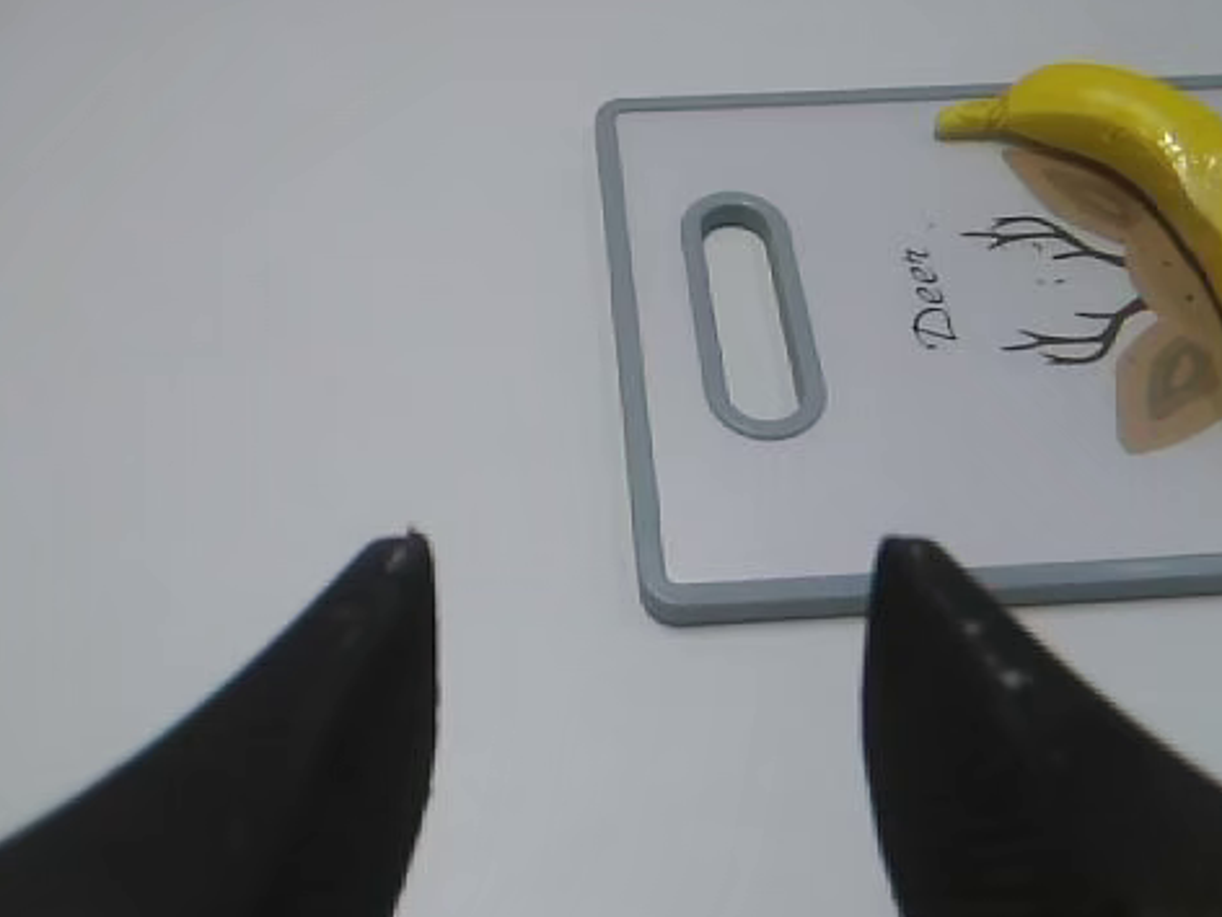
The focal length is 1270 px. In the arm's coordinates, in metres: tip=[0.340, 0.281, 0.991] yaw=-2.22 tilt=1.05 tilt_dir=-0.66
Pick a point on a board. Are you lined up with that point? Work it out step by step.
Board: at (943, 281)
Where the gripper would land if lowered vertically: below the picture
Error right in the picture ~ 0.117 m
Error up in the picture ~ 0.249 m
Picture right, in the arm's axes = (cos(yaw), sin(yaw)) = (cos(-2.22), sin(-2.22)) = (-0.605, -0.797)
Picture up, in the arm's axes = (-sin(yaw), cos(yaw)) = (0.797, -0.605)
Move = error right * picture right + error up * picture up = 0.117 * (-0.605, -0.797) + 0.249 * (0.797, -0.605) = (0.128, -0.244) m
Goal = tip + move = (0.340, 0.281) + (0.128, -0.244) = (0.468, 0.037) m
Distance to move = sqrt(0.128**2 + (-0.244)**2) = 0.276 m
Lined up (within 0.02 m)? 0.276 >= 0.02, so no
